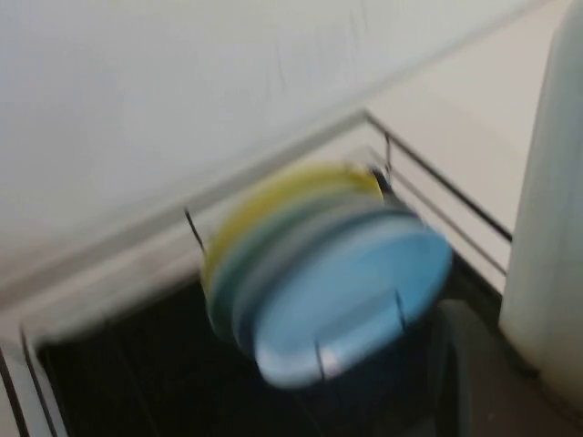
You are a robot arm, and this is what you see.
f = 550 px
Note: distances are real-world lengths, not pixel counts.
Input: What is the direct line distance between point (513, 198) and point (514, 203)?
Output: 0.6 cm
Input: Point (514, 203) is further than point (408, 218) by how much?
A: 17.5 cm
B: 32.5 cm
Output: A
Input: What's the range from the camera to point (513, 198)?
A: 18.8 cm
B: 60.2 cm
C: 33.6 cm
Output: B
